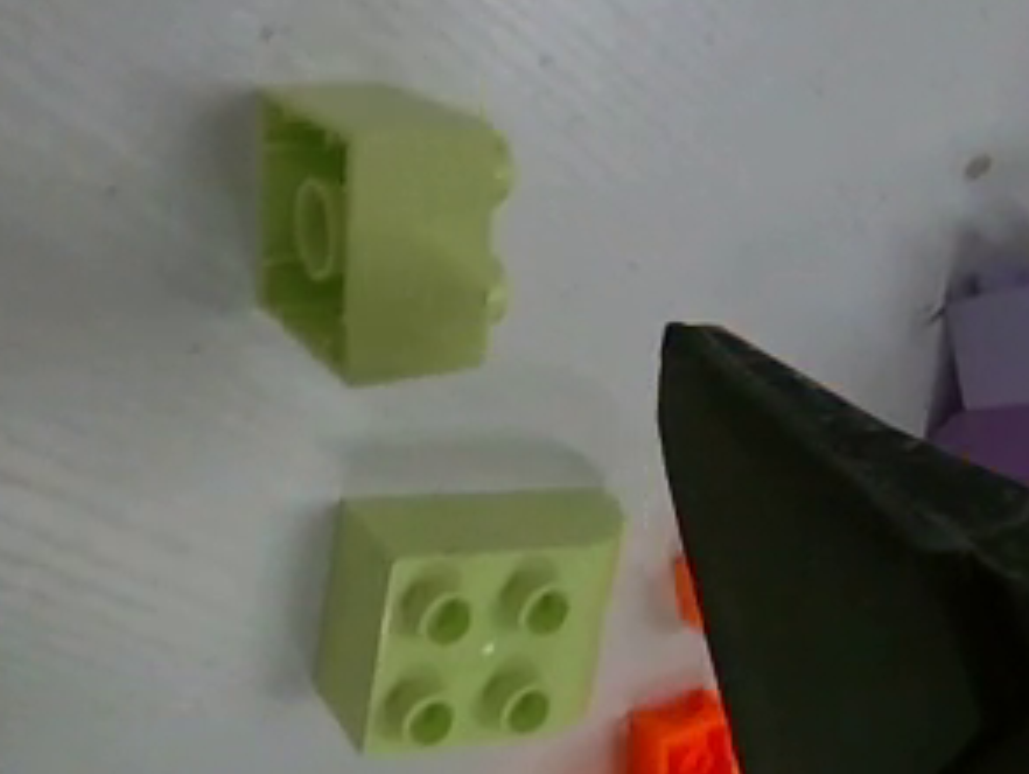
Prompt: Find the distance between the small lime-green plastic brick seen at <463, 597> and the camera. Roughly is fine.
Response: Depth: 7 inches.

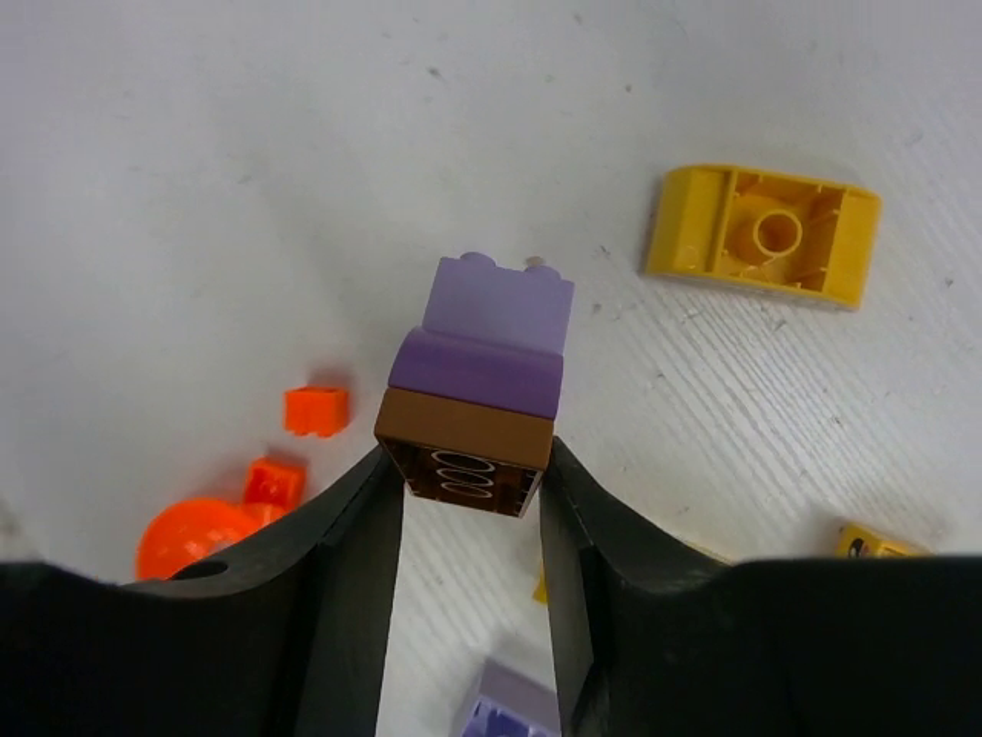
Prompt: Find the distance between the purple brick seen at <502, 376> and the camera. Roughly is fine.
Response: Depth: 5 inches.

